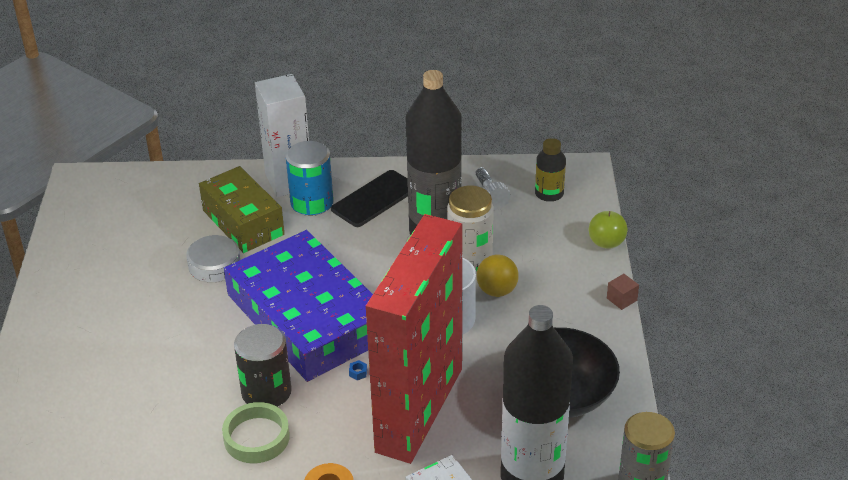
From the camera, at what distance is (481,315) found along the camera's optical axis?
215.9 centimetres

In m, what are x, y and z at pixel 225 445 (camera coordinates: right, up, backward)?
(-0.281, -0.291, -1.954)

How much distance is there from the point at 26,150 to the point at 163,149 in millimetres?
774

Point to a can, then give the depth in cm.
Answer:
(309, 178), 229.2 cm

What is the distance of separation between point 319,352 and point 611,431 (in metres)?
0.440

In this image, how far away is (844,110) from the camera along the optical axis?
3668 mm

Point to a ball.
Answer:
[497, 275]

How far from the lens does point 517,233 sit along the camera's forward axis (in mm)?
2306

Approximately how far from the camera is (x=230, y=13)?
13.416 feet

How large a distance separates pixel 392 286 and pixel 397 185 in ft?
2.053

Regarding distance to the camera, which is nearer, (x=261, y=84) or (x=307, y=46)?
(x=261, y=84)

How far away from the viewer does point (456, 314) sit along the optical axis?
196.7 cm

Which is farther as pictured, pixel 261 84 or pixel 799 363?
pixel 799 363

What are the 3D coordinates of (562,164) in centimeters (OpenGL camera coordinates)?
(23.3, 12.7, -232.6)

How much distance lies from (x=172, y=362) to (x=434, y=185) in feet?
1.620

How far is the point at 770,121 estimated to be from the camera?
3637mm

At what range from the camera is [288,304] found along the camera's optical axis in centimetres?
209.8

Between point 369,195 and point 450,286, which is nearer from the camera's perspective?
point 450,286

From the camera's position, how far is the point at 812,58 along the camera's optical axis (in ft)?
12.656
